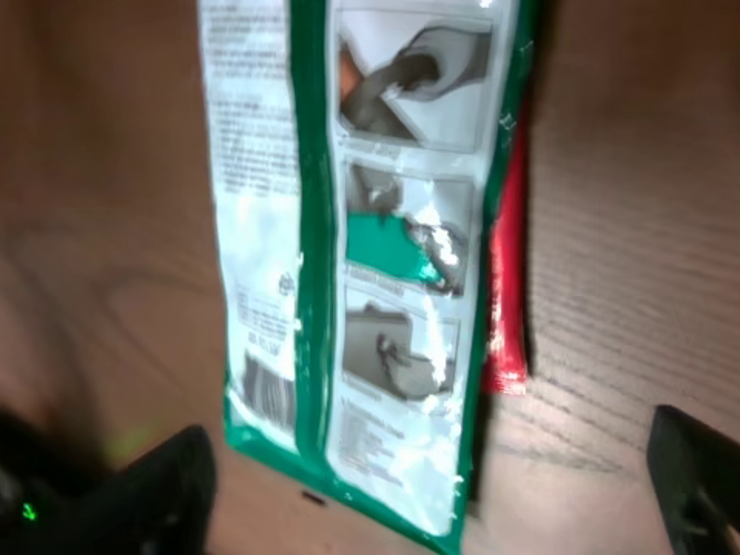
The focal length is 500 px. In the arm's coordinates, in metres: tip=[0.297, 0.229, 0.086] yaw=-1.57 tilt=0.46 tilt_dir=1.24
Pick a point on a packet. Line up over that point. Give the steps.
Packet: at (364, 90)
Where the gripper would land: (534, 305)
Gap right in the image ≈ -0.057 m
Gap up in the image ≈ 0.072 m
Image right, in the arm's axes = (cos(yaw), sin(yaw)) = (cos(-1.57), sin(-1.57)) = (0.001, -1.000)
Image up, in the arm's axes = (-sin(yaw), cos(yaw)) = (1.000, 0.001)
Move = gap right × image right + gap up × image up = -0.057 × (0.001, -1.000) + 0.072 × (1.000, 0.001) = (0.072, 0.057) m
New position = tip + move = (0.297, 0.229) + (0.072, 0.057) = (0.369, 0.286) m
Distance to move = √(0.072² + 0.057²) = 0.092 m
Lined up to begin with (within 0.02 m)? 0.092 ≥ 0.02, so no
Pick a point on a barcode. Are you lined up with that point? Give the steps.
Barcode: at (267, 387)
Where the gripper would land: (534, 305)
Gap right in the image ≈ -0.118 m
Gap up in the image ≈ -0.056 m
Image right, in the arm's axes = (cos(yaw), sin(yaw)) = (cos(-1.57), sin(-1.57)) = (0.001, -1.000)
Image up, in the arm's axes = (-sin(yaw), cos(yaw)) = (1.000, 0.001)
Move = gap right × image right + gap up × image up = -0.118 × (0.001, -1.000) + (-0.056) × (1.000, 0.001) = (-0.056, 0.118) m
New position = tip + move = (0.297, 0.229) + (-0.056, 0.118) = (0.241, 0.347) m
Distance to move = √((-0.056)² + 0.118²) = 0.131 m
Lined up (within 0.02 m)? 0.131 ≥ 0.02, so no
